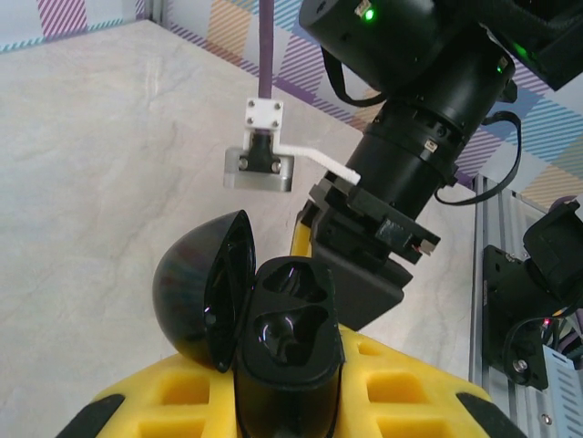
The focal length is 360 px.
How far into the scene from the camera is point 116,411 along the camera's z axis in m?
0.057

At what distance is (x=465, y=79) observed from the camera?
194mm

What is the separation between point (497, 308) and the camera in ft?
1.413

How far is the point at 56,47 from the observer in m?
0.540

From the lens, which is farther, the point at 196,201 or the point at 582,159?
the point at 582,159

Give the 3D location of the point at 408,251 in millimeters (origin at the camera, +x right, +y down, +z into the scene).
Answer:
(70, 18, 205)

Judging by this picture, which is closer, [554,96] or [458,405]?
[458,405]

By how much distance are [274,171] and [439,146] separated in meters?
0.094

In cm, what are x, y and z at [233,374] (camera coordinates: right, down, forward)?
(-1.0, 2.9, 6.7)

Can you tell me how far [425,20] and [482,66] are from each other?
4.9cm

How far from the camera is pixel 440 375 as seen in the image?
66 millimetres

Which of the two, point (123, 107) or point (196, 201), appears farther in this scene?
point (123, 107)

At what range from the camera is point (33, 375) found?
25.3cm

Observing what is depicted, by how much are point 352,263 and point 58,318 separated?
24.1cm

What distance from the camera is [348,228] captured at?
0.196 m

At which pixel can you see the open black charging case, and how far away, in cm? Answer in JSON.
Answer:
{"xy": [287, 338], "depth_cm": 7.6}

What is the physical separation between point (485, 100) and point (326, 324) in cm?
18.6

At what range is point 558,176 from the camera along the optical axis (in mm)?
633
